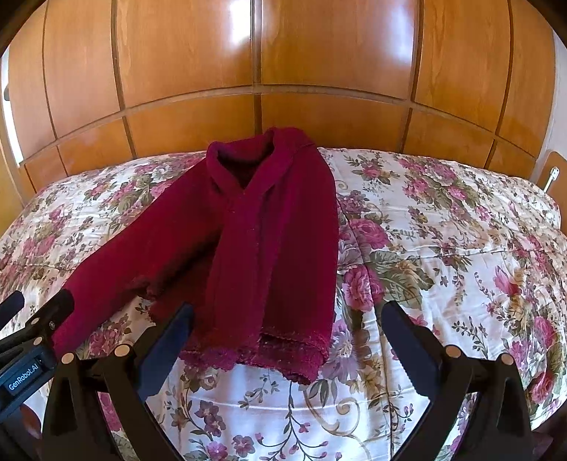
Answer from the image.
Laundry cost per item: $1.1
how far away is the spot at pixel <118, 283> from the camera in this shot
208mm.
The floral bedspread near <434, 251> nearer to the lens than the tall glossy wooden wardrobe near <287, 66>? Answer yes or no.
Yes.
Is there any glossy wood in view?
Yes, there is.
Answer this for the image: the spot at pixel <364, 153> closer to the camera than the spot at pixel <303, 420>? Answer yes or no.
No.
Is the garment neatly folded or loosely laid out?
Loosely laid out
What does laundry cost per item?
Laundry costs $1.1 per item.
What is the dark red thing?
A cloth garment
